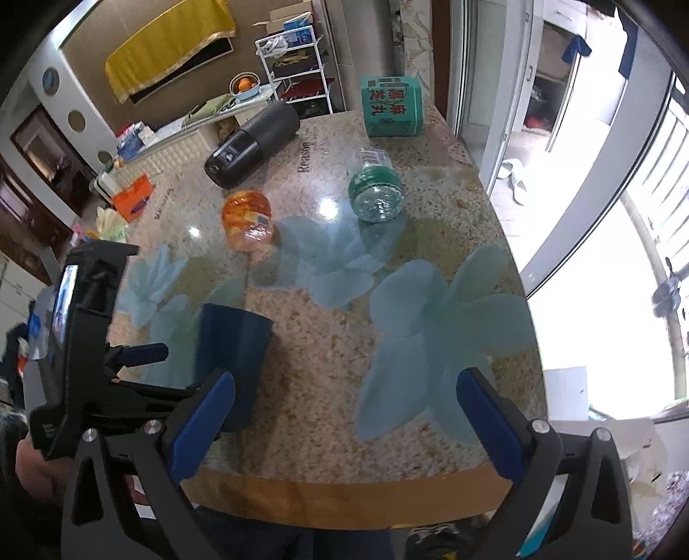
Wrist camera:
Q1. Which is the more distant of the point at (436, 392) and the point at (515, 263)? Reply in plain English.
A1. Comparing the point at (515, 263) and the point at (436, 392), the more distant object is the point at (515, 263).

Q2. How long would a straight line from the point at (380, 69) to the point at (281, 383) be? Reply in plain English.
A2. distance from the point at (380, 69) to the point at (281, 383) is roughly 159.8 centimetres

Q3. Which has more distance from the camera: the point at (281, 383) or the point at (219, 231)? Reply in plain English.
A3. Measured from the camera, the farther of the point at (219, 231) and the point at (281, 383) is the point at (219, 231).

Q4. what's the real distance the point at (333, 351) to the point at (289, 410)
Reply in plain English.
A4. A straight line from the point at (333, 351) to the point at (289, 410) would be 7.6 centimetres long.

